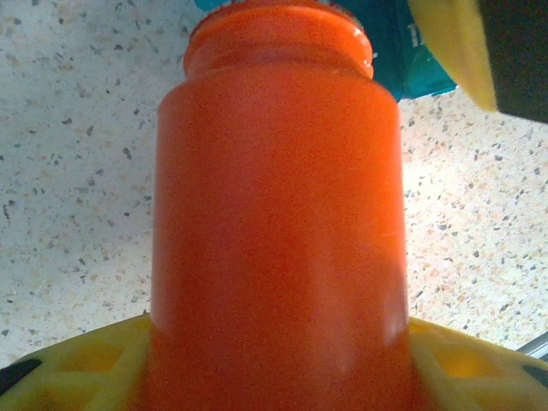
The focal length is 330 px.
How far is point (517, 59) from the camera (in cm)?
7.1
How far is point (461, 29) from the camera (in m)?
0.074
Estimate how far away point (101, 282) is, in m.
0.131
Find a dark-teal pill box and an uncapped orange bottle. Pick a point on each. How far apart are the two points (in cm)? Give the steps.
Dark-teal pill box: pixel (411, 64), depth: about 10.7 cm
Uncapped orange bottle: pixel (276, 213), depth: about 5.4 cm
Offset in the image plane: about 6.4 cm
Depth offset = 10.7 - 5.4 = 5.3 cm
Distance = sqrt(offset in the image plane^2 + depth offset^2) = sqrt(6.4^2 + 5.3^2) = 8.3 cm
